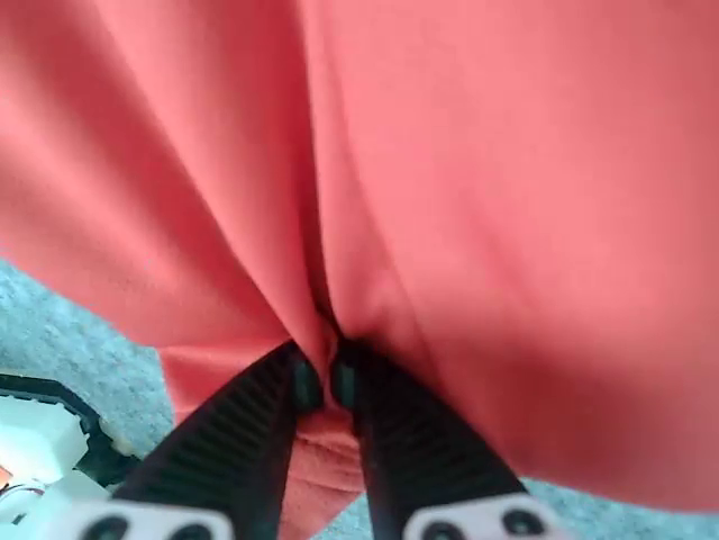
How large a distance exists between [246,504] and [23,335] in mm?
132

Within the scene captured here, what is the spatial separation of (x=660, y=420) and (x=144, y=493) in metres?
0.09

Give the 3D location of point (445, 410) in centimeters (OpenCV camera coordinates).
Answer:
(1.5, 2.7, 10.0)

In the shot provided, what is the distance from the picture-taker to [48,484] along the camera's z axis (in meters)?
0.20

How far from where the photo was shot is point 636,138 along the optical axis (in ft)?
0.23

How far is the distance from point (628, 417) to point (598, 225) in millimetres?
44

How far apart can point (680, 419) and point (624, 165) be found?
0.05m

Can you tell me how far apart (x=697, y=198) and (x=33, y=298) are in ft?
0.54

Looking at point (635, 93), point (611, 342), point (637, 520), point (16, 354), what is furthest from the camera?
point (16, 354)

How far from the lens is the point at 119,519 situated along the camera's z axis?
0.238 feet

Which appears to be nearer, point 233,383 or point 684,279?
point 684,279

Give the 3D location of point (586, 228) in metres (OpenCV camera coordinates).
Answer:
(0.034, -0.007, 0.079)

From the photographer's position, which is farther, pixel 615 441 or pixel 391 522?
pixel 615 441

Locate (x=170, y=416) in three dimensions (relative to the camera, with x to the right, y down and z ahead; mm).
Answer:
(-67, 49, 169)

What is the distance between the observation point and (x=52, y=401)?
0.625 feet

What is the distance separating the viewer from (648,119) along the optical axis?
67 millimetres

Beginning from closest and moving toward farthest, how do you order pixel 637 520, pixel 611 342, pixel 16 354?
pixel 611 342 → pixel 637 520 → pixel 16 354

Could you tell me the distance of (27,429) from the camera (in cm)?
18.3

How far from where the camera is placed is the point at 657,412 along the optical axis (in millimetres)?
96

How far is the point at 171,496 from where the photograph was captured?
80 mm

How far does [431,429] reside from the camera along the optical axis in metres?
0.10

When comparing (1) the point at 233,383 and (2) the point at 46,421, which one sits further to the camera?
(2) the point at 46,421

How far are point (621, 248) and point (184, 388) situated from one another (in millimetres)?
116
